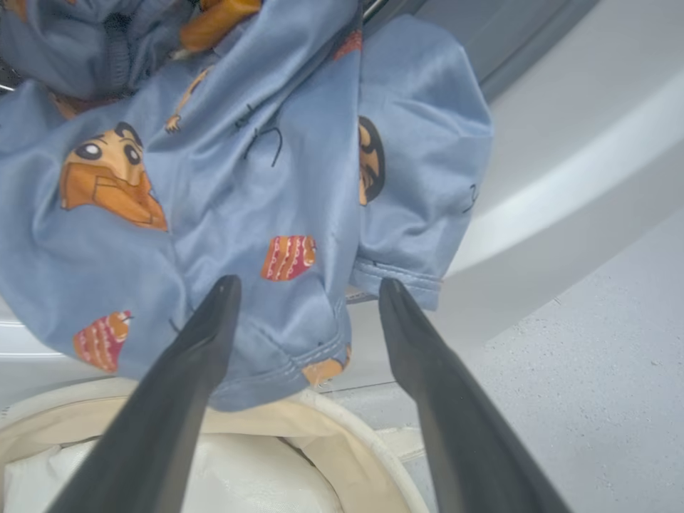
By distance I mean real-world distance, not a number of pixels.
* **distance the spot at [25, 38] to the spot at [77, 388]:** 18.4 cm
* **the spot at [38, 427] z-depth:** 21.0 cm
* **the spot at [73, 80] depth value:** 14.0 cm
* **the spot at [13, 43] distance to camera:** 12.9 cm
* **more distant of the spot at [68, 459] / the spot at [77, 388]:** the spot at [68, 459]
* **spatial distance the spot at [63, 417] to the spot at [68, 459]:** 5.4 cm
